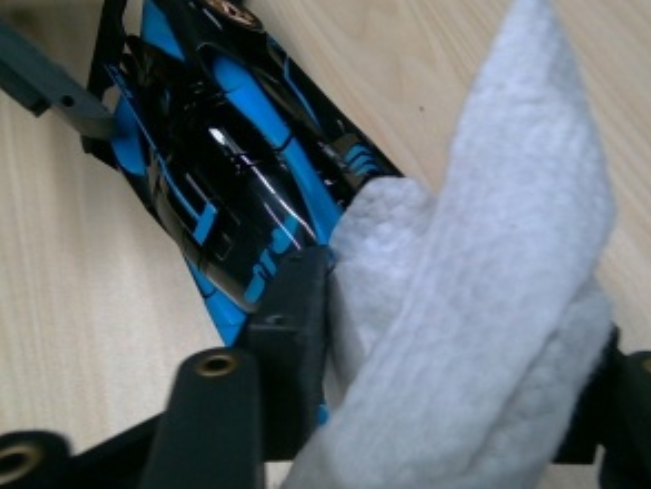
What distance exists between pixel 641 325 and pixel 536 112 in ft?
0.305

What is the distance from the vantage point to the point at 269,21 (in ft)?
0.724

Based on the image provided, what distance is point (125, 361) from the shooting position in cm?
15.4

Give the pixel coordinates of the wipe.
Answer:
(514, 205)

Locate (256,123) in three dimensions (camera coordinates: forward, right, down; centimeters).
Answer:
(14.6, -2.0, -3.6)

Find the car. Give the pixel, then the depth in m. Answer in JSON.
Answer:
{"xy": [216, 150], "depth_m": 0.145}

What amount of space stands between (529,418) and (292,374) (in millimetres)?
35

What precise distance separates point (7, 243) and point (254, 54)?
112 millimetres

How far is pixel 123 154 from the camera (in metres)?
0.169

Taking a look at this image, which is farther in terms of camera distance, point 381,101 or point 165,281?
point 381,101

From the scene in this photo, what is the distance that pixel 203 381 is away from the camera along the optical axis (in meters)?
0.065

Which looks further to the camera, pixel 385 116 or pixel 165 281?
pixel 385 116

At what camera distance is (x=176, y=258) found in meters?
0.169

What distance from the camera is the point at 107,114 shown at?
5.63 inches

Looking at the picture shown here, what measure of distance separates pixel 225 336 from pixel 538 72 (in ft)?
0.352

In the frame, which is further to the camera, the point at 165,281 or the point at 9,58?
the point at 165,281

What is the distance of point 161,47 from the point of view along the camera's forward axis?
0.525 feet

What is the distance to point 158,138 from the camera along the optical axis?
6.11 inches

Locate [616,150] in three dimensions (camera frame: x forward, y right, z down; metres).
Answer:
(0.164, 0.104, -0.034)
